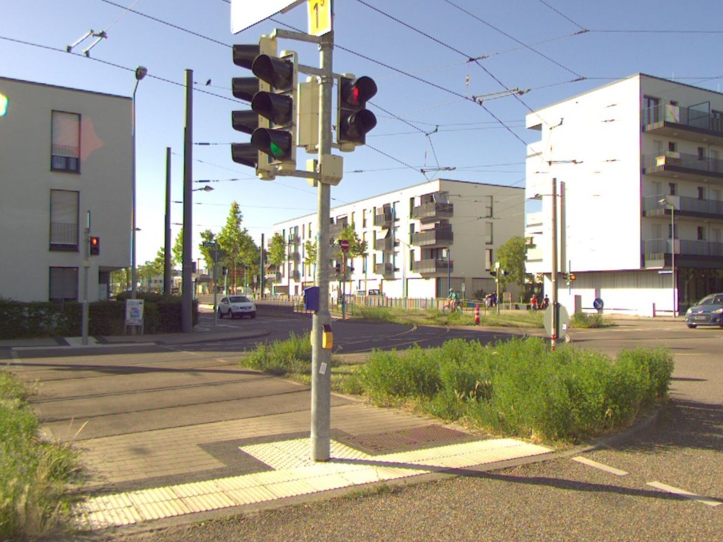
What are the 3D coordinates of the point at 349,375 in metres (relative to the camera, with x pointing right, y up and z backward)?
(-0.18, -1.47, -8.87)

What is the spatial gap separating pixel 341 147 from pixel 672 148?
47.0 m

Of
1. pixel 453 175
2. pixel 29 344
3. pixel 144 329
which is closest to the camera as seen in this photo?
pixel 29 344

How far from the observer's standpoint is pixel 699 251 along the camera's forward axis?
144ft

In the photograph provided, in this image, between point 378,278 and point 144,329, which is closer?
point 144,329

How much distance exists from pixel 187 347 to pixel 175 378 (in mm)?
5536

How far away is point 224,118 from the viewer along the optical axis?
4987 mm

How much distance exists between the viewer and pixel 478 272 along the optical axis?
224 feet

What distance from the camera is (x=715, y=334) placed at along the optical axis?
17432 millimetres

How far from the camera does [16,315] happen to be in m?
18.5

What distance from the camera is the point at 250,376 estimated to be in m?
9.90

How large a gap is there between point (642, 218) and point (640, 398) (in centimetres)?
4068

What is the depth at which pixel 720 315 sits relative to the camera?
25.9 m

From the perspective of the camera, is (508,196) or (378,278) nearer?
(508,196)

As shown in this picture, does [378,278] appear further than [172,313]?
Yes

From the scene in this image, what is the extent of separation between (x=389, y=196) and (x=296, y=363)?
63.5 meters

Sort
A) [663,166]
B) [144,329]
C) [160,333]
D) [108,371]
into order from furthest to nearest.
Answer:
[663,166], [144,329], [160,333], [108,371]

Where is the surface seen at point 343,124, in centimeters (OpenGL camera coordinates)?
(-16, 116, -501)

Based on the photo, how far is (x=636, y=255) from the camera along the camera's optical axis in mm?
43343

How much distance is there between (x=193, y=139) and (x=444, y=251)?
45.2 metres

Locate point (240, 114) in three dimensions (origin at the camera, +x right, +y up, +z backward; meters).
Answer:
(-0.99, 1.23, -4.91)

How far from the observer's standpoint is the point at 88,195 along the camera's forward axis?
23252mm

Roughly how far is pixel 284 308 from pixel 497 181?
3772cm
